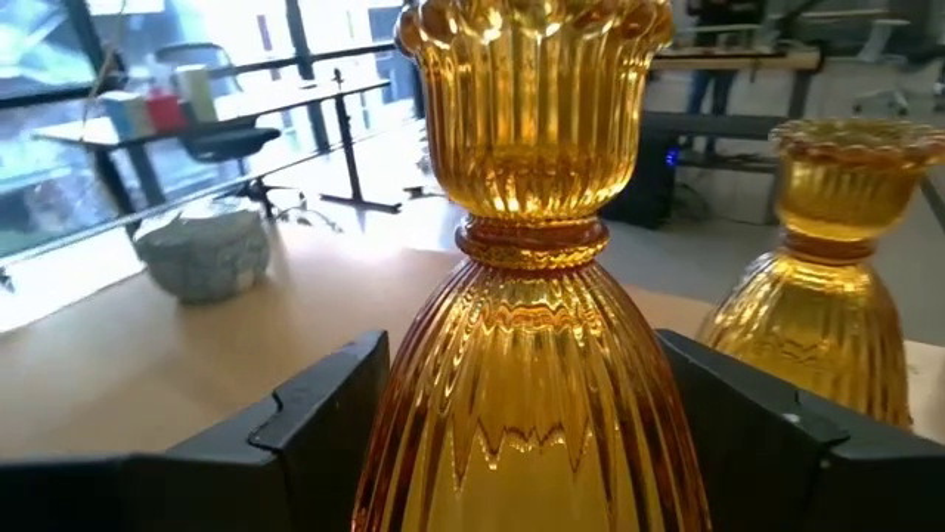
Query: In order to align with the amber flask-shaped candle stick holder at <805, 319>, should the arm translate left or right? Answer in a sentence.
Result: In the photo, the amber flask-shaped candle stick holder at <805, 319> is found to the right of the gripper.
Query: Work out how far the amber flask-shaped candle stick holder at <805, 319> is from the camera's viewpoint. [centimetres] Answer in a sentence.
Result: Seen from the camera, the amber flask-shaped candle stick holder at <805, 319> lies at a depth of 13.8 cm.
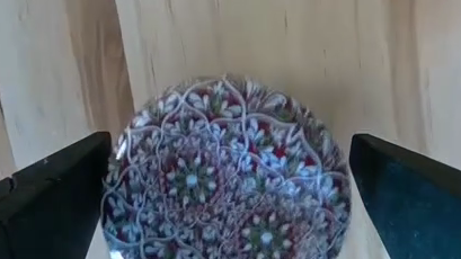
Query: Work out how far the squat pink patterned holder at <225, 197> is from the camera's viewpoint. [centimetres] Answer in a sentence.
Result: Seen from the camera, the squat pink patterned holder lies at a depth of 8.5 cm.
